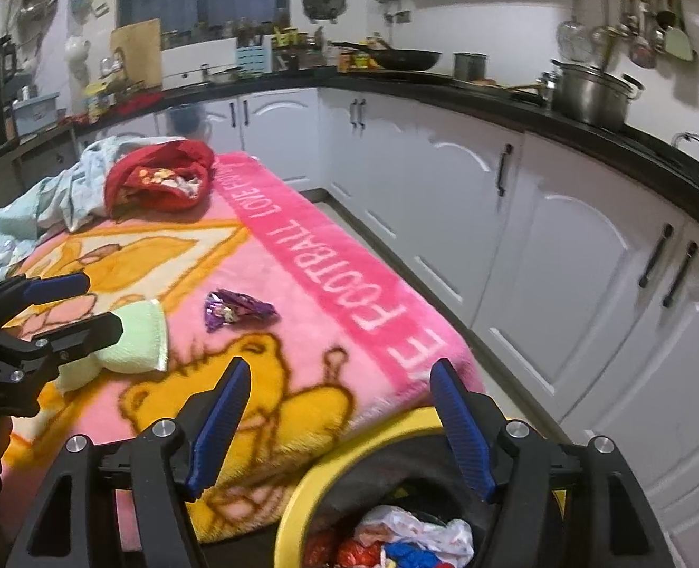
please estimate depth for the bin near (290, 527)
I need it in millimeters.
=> Approximately 190 millimetres.
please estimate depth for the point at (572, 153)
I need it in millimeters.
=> Approximately 472 millimetres.
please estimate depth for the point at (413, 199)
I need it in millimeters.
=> Approximately 1031 millimetres.
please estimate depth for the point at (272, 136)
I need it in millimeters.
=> Approximately 1475 millimetres.
